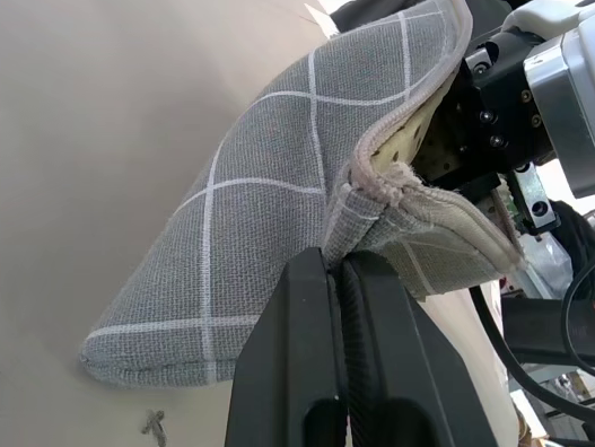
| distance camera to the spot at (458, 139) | 16.8 cm |
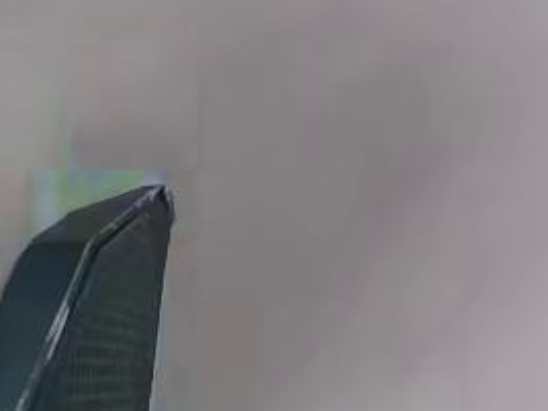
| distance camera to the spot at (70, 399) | 6.8 cm |
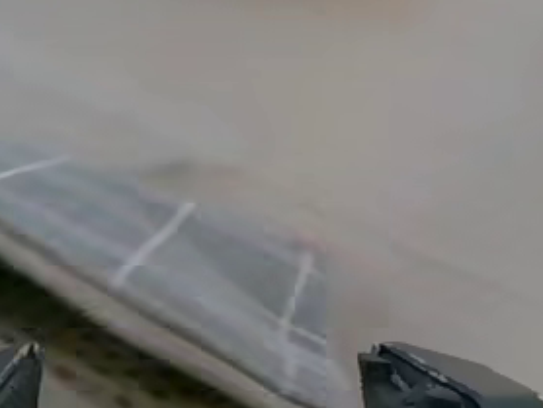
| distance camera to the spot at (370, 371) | 10.1 cm |
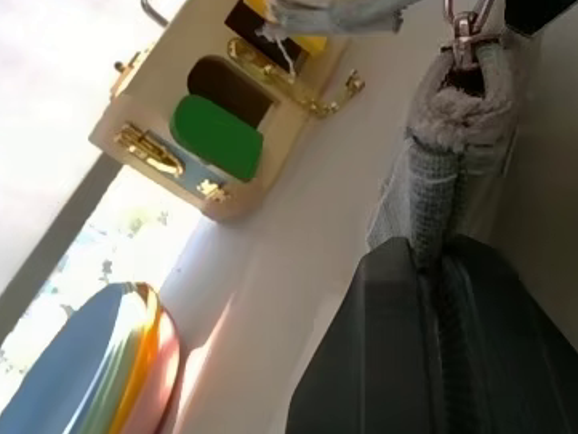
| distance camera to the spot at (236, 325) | 37.8 cm |
